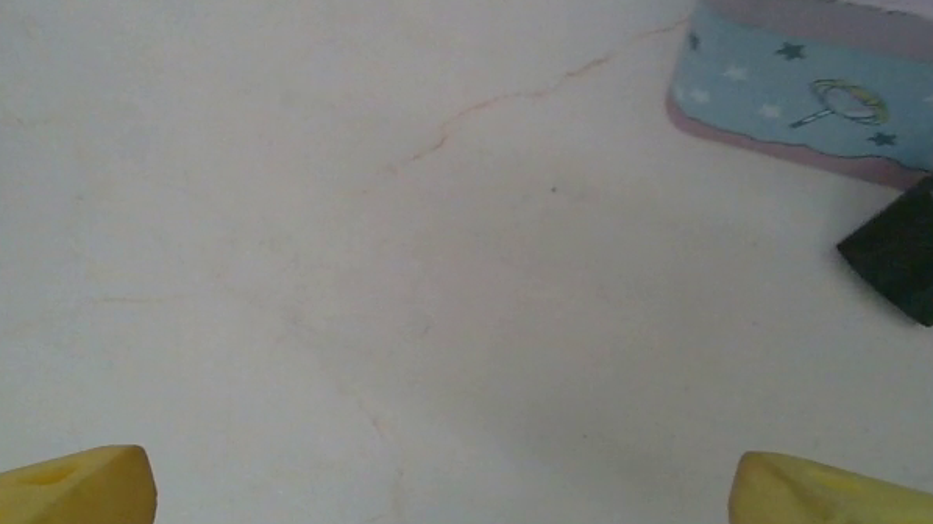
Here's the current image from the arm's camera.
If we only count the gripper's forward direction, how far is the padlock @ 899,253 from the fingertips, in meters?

0.079 meters

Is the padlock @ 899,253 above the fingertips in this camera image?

yes

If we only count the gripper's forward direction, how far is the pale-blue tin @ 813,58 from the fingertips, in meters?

0.086 meters

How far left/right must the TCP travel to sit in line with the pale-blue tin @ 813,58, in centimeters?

right: 9.0 centimeters

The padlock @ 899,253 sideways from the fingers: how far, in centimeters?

right: 12.3 centimeters

